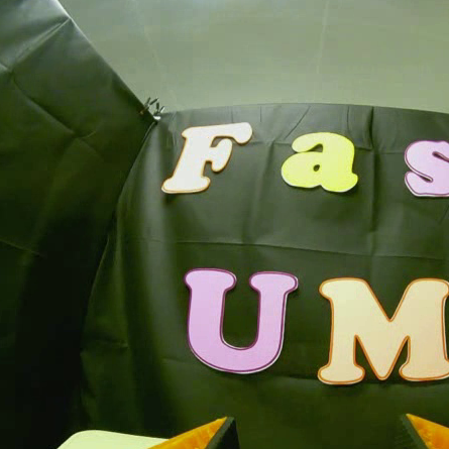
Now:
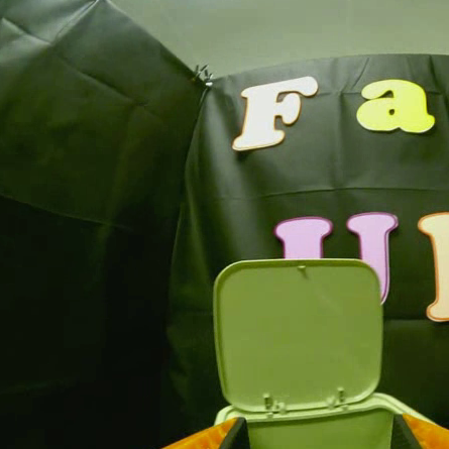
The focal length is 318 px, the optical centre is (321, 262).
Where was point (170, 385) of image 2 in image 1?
[80, 409]
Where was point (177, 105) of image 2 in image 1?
[118, 139]
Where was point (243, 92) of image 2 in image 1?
[184, 131]
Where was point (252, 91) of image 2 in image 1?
[192, 132]
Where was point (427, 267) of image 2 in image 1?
[324, 331]
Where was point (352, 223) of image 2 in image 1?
[255, 280]
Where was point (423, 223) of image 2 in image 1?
[325, 287]
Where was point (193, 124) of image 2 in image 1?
[132, 159]
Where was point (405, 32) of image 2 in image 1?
[371, 79]
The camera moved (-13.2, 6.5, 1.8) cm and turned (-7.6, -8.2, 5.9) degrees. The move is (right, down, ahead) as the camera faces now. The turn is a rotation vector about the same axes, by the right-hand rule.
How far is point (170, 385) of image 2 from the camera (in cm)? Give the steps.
In image 1: (80, 409)
Lens distortion: too large to triangulate
Estimated depth: about 81.8 cm
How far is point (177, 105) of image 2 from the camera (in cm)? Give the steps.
In image 1: (118, 139)
Lens distortion: too large to triangulate
Estimated depth: about 83.4 cm
